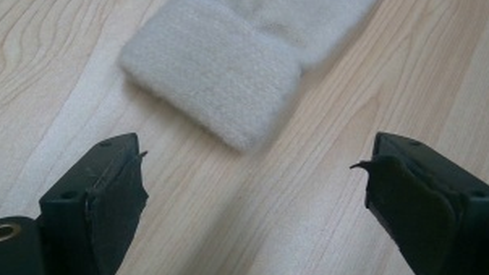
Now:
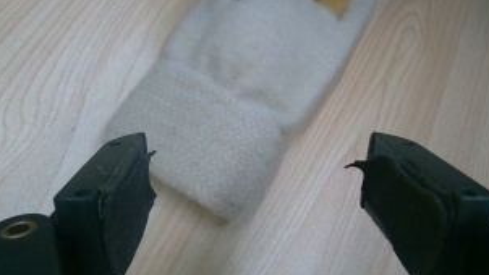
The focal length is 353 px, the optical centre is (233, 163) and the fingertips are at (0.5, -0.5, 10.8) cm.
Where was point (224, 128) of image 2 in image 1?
[241, 58]
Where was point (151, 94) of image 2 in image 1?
[169, 21]
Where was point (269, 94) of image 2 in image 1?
[290, 30]
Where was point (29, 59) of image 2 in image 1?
out of view
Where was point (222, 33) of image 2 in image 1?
out of view
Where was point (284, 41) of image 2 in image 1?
out of view
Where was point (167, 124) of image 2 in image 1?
[183, 49]
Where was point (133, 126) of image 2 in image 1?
[149, 50]
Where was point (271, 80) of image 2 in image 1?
[292, 15]
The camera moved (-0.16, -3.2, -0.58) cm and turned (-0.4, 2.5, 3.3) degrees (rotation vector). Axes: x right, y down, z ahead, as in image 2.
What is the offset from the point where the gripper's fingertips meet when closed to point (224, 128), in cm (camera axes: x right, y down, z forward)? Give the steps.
Match in image 1: (241, 58)
Lens distortion: small
Without the rotation = (241, 58) rotated by (0.4, -2.5, -3.3) degrees = (219, 55)
Disparity in y = 55 - 128 = -73 px
Pixels from centre = 55 - 163 = -108 px
Depth = (focal length · move down - pixels from centre · move ahead) / disparity = (353 · (-3.2) - (-108) · (-0.58)) / (-73) = (-1129.6 - 62.64) / (-73) = -1192.24 / (-73) = 16.3 cm
Right of the camera = (x - centre x) · depth / focal length = (224 - 233) · 16.3 / 353 = -0.4 cm
Down from the camera = (y - centre y) · depth / focal length = (128 - 163) · 16.3 / 353 = -1.6 cm
From the fingertips = (right, down, depth) - fingertips = (-0.4, -1.6, 16.3) - (0.5, -0.5, 10.8) = (-0.9, -1.1, 5.5) cm
Between the fingers? no
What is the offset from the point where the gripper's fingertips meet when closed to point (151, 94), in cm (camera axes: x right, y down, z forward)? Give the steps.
Match in image 1: (169, 21)
Lens distortion: small
Without the rotation = (169, 21) rotated by (0.4, -2.5, -3.3) degrees = (144, 21)
Disparity in y = 21 - 94 = -73 px
Pixels from centre = 21 - 163 = -142 px
Depth = (focal length · move down - pixels from centre · move ahead) / disparity = (353 · (-3.2) - (-142) · (-0.58)) / (-73) = (-1129.6 - 82.36) / (-73) = -1211.96 / (-73) = 16.6 cm
Right of the camera = (x - centre x) · depth / focal length = (151 - 233) · 16.6 / 353 = -3.9 cm
Down from the camera = (y - centre y) · depth / focal length = (94 - 163) · 16.6 / 353 = -3.2 cm
From the fingertips = (right, down, depth) - fingertips = (-3.9, -3.2, 16.6) - (0.5, -0.5, 10.8) = (-4.4, -2.7, 5.8) cm
Between the fingers? no
